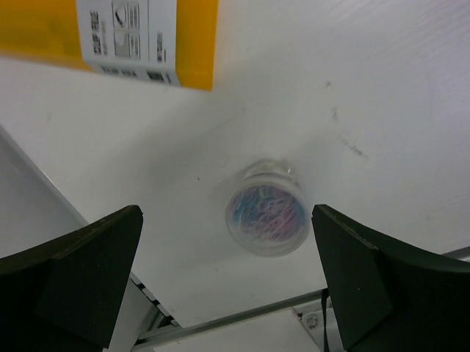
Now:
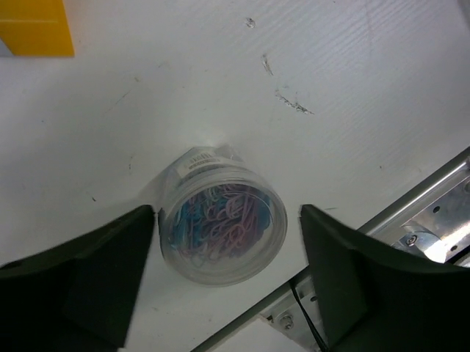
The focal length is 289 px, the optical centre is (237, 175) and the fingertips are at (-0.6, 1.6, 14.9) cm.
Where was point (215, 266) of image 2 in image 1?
[261, 242]
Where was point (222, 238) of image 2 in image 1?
[268, 225]
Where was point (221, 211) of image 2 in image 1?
[268, 206]
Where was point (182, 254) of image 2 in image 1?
[240, 229]
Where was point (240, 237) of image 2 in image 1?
[279, 226]
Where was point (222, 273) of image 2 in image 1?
[264, 248]
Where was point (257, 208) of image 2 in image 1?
[295, 211]
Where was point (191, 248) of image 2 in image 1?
[246, 226]
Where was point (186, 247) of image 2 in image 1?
[243, 225]
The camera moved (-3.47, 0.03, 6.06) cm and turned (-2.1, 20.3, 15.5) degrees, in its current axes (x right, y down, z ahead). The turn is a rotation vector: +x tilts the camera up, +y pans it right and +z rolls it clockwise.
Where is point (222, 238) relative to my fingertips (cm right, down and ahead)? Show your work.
Same point in image 1: (268, 225)
Lens distortion: small
With the camera's turn undone = (268, 225) rotated by (2.1, -20.3, -15.5) degrees = (177, 219)
Shift in x = 177 - 222 = -45 px
Pixels from centre = 177 - 237 = -60 px
Depth = (focal length * move right - pixels from centre * move ahead) / shift = (289 * (-3.47) - (-60) * 6.06) / (-45) = (-1002.83 - (-363.6)) / (-45) = -639.23 / (-45) = 14.2 cm
Right of the camera = (x - centre x) * depth / focal length = (222 - 237) * 14.2 / 289 = -0.7 cm
Down from the camera = (y - centre y) * depth / focal length = (238 - 175) * 14.2 / 289 = 3.1 cm
Offset = (right, down, depth) - fingertips = (-0.7, 3.1, 14.2) - (-0.6, 1.6, 14.9) = (-0.1, 1.5, -0.7) cm
Is that point where the fingertips would close? yes
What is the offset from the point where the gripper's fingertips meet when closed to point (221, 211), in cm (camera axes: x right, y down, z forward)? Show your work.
Same point in image 1: (268, 206)
Lens distortion: small
With the camera's turn undone = (268, 206) rotated by (2.1, -20.3, -15.5) degrees = (171, 200)
Shift in x = 171 - 221 = -50 px
Pixels from centre = 171 - 237 = -66 px
Depth = (focal length * move right - pixels from centre * move ahead) / shift = (289 * (-3.47) - (-66) * 6.06) / (-50) = (-1002.83 - (-399.96)) / (-50) = -602.87 / (-50) = 12.1 cm
Right of the camera = (x - centre x) * depth / focal length = (221 - 237) * 12.1 / 289 = -0.7 cm
Down from the camera = (y - centre y) * depth / focal length = (211 - 175) * 12.1 / 289 = 1.5 cm
Offset = (right, down, depth) - fingertips = (-0.7, 1.5, 12.1) - (-0.6, 1.6, 14.9) = (-0.1, -0.1, -2.8) cm
Is that point where the fingertips would close? no
